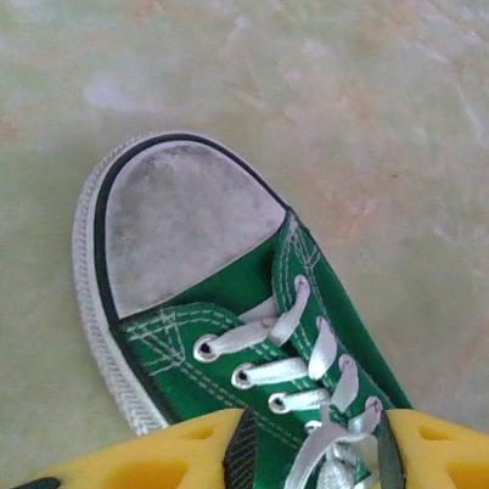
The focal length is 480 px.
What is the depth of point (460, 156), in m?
0.303
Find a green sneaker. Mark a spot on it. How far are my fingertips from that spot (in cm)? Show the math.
Where the fingertips would meet: pixel (316, 403), depth ~ 9.5 cm
Green sneaker: pixel (215, 308), depth ~ 15.4 cm
Forward = object depth - fingertip depth = 15.4 - 9.5 = 5.9 cm
Right of the fingertips ~ -3.2 cm
Down from the fingertips ~ -1.2 cm
Total distance = sqrt(forward**2 + right**2 + down**2) = sqrt(5.9**2 + (-3.2)**2 + (-1.2)**2) = 6.8 cm
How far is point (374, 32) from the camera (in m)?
0.294
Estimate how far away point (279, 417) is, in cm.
16.5
